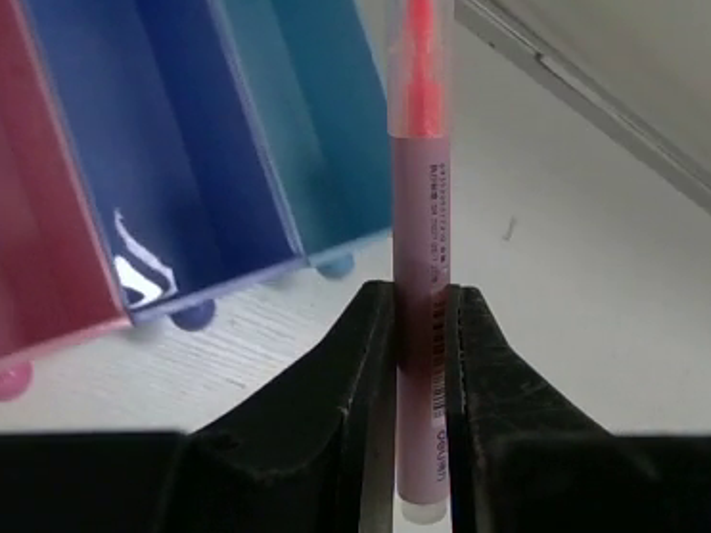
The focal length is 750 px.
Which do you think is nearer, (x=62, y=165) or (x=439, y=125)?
(x=439, y=125)

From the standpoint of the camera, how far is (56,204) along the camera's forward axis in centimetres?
30.4

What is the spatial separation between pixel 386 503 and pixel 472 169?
39.4 cm

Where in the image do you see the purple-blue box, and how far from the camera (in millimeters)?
(123, 73), 367 millimeters

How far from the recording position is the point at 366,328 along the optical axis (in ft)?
0.381

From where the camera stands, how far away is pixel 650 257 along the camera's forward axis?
0.563 m

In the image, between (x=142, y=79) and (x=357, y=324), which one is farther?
(x=142, y=79)

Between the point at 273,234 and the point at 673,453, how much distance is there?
302 mm

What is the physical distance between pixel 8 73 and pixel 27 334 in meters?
0.105

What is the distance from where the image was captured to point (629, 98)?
1.931 feet

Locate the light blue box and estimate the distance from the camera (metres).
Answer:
(284,73), 0.407 metres

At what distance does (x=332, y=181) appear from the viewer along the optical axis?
1.350ft

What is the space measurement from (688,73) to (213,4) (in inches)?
15.09

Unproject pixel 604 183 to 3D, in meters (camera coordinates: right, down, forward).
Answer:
(0.188, -0.063, 0.547)

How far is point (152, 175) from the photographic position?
0.367 metres

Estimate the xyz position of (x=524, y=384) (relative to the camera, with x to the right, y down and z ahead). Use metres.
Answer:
(0.021, 0.014, 0.091)

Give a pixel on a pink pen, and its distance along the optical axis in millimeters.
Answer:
(424, 190), 123 millimeters

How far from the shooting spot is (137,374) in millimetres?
355

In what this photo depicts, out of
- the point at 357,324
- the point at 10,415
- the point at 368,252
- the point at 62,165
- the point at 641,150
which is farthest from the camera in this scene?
the point at 641,150

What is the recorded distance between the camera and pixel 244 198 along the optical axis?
342 millimetres
